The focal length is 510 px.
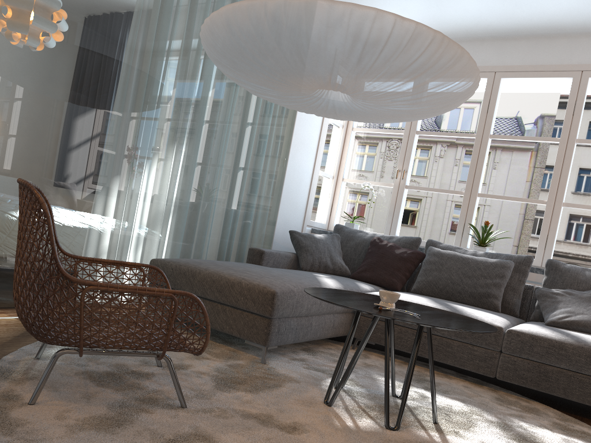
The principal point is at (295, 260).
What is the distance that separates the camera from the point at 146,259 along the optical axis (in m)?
3.38

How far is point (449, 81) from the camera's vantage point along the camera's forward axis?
2.35m

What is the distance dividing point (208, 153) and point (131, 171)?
70 cm

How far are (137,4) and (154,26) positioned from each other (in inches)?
6.3

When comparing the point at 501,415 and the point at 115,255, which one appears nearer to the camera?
the point at 501,415

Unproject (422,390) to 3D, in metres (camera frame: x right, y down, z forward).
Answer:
(0.68, 0.70, 2.73)

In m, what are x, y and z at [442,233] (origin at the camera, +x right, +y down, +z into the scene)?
(17.46, -3.08, 60.42)

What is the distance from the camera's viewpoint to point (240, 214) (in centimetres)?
411

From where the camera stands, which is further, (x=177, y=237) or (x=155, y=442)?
(x=177, y=237)

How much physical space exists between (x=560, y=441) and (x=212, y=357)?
1.68 meters

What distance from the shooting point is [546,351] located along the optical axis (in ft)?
9.33

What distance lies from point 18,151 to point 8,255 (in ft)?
1.73

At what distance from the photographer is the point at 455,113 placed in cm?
6000

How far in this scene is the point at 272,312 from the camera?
266 cm

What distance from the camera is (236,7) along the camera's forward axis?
2187mm

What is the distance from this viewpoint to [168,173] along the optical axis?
3.41 metres

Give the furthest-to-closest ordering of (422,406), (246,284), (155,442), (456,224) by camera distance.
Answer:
1. (456,224)
2. (246,284)
3. (422,406)
4. (155,442)

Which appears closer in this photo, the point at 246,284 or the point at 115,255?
the point at 246,284

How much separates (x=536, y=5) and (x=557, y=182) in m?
1.39

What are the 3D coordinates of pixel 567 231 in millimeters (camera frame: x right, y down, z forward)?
(28357, -2947, 53184)

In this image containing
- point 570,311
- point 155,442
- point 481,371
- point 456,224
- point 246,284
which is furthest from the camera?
point 456,224

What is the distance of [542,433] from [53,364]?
211 cm

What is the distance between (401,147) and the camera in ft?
16.3
